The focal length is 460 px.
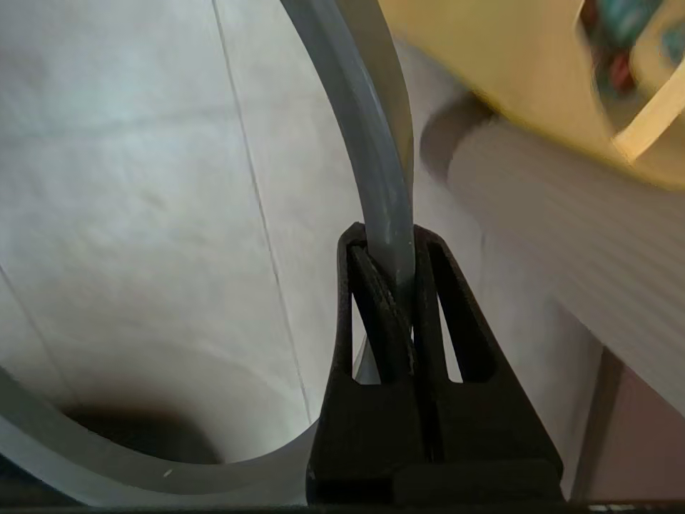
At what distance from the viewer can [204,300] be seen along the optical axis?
619mm

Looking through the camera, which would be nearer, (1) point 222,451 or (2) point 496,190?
(2) point 496,190

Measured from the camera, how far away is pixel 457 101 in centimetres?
55.7

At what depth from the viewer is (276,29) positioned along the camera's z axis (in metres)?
0.485

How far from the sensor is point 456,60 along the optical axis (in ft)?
1.429

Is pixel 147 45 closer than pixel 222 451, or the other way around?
pixel 147 45

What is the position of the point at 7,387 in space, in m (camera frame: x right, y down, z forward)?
(-0.143, 0.056, 0.199)

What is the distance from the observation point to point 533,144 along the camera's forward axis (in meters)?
0.400

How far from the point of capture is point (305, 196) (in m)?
0.582

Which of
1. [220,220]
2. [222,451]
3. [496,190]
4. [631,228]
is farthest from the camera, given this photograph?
[222,451]

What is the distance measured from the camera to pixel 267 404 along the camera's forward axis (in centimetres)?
72.6

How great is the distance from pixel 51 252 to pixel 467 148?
0.490 m

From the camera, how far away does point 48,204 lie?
522mm

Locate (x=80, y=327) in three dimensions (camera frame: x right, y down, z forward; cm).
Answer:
(-33.8, 9.1, 59.9)

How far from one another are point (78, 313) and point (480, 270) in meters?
0.565

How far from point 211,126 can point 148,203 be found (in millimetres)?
118

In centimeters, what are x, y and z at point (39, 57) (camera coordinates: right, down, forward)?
(-29.7, -19.5, 45.6)

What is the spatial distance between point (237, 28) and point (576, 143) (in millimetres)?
354

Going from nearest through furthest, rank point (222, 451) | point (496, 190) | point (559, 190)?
point (559, 190)
point (496, 190)
point (222, 451)

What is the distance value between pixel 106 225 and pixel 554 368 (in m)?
0.756

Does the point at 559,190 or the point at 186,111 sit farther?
the point at 186,111

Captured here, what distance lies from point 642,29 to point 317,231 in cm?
40.8

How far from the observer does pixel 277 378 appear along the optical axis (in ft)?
2.318
